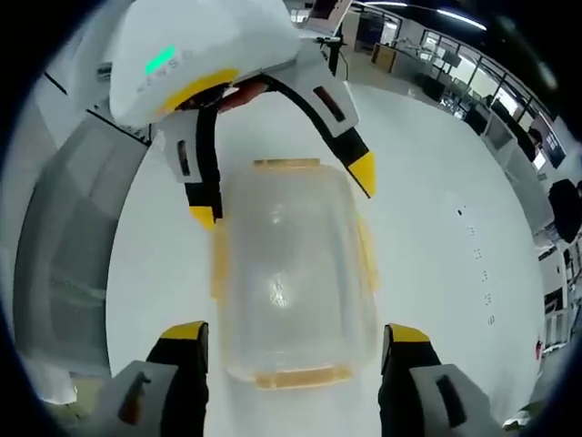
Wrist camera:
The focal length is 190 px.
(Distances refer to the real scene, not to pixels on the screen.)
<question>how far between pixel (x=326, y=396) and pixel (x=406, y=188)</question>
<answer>approximately 307 mm</answer>
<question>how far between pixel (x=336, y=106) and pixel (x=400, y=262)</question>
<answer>approximately 195 mm</answer>
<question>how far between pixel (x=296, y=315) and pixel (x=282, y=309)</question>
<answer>approximately 16 mm</answer>
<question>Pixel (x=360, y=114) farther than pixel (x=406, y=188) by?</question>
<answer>approximately 92 mm</answer>
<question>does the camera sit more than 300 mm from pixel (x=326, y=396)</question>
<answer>no</answer>
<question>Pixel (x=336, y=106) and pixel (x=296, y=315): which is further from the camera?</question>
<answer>pixel (x=296, y=315)</answer>
